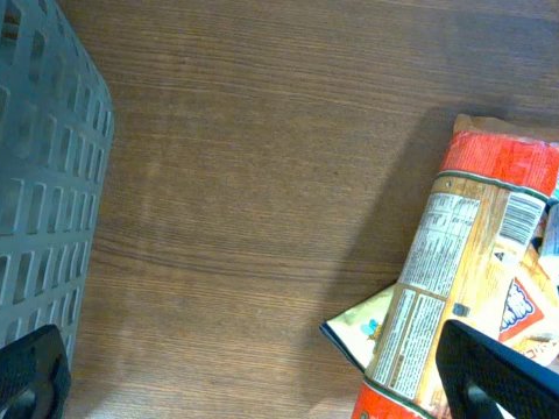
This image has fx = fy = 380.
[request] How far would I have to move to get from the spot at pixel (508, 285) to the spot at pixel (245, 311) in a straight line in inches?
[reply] Roughly 8.2 inches in a straight line.
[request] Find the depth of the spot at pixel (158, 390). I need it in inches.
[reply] Roughly 13.0 inches.
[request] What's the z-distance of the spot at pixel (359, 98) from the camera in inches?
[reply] 14.0 inches from the camera.
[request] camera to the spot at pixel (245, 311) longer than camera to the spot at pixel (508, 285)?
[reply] Yes
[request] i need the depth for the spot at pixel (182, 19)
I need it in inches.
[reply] The camera is 13.7 inches from the spot at pixel (182, 19).
